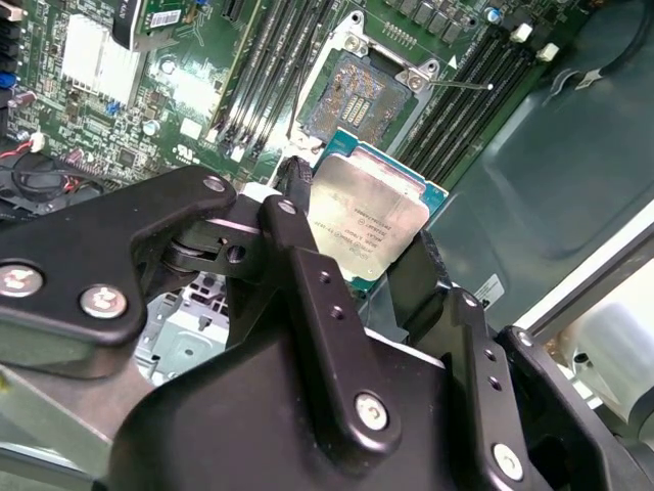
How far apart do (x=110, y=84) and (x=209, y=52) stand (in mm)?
70

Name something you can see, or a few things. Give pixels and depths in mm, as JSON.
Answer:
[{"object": "cpu", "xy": [368, 217], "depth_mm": 147}]

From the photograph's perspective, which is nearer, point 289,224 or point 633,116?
point 289,224

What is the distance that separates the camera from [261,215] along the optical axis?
112 millimetres

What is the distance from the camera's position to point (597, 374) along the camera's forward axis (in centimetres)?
36.0

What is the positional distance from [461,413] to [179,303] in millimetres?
239

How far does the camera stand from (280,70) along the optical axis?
259 mm

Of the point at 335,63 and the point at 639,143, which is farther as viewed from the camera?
the point at 335,63

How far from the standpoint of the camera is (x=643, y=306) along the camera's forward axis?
33.2 centimetres

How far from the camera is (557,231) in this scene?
189mm

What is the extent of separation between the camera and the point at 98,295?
6.2 cm

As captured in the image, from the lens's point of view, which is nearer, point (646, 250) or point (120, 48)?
point (646, 250)

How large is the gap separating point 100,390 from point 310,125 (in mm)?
241

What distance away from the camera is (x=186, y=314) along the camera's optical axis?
275mm

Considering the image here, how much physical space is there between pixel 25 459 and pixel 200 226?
27.9 centimetres

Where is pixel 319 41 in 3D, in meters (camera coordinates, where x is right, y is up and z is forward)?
(-0.004, 0.125, 0.251)

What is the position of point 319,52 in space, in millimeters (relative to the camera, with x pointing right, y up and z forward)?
(-4, 120, 254)

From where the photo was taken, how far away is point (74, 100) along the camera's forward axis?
0.280 m
